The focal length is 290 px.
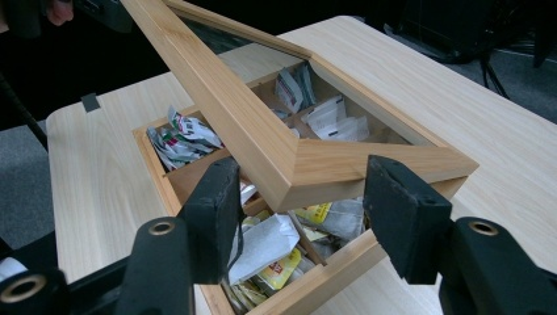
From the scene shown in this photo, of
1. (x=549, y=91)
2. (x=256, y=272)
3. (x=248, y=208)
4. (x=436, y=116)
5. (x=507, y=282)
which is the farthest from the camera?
(x=549, y=91)

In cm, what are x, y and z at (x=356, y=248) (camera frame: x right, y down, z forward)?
(5.6, 6.5, 20.3)

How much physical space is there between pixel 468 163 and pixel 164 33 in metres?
0.239

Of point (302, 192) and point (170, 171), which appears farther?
point (170, 171)

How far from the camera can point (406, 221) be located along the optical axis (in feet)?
0.234

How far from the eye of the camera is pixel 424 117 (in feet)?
1.307

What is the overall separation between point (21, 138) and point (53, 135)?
1208mm

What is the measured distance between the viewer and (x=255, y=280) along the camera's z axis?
0.215 meters

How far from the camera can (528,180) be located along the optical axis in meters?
0.325

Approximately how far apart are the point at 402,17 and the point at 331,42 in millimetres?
1444

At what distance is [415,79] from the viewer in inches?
18.05

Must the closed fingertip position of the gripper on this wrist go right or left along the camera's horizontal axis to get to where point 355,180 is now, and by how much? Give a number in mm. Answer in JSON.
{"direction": "right", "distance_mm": 19}

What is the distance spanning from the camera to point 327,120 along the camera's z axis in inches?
12.23

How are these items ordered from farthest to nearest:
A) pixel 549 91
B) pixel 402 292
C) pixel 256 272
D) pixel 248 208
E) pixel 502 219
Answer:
pixel 549 91 > pixel 502 219 > pixel 402 292 > pixel 248 208 > pixel 256 272

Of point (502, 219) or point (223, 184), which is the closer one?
point (223, 184)

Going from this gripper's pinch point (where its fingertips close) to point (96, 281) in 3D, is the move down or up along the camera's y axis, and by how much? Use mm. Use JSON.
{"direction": "down", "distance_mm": 19}

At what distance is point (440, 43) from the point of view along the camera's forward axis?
159.3cm

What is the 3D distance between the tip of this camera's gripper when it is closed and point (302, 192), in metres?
0.025

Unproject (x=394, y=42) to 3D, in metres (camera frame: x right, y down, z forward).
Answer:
(0.221, -0.217, 0.537)

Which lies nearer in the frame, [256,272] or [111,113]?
[256,272]

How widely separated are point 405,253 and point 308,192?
32 mm

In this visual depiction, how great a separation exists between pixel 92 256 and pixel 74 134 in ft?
0.674

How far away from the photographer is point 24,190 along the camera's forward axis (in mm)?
1093

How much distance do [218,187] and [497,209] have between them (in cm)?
34.1

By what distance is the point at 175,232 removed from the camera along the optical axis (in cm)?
6.1

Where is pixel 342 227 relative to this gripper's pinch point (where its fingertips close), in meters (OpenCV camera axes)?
(0.044, 0.051, 0.121)

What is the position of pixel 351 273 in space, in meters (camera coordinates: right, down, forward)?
(0.059, 0.094, 0.229)
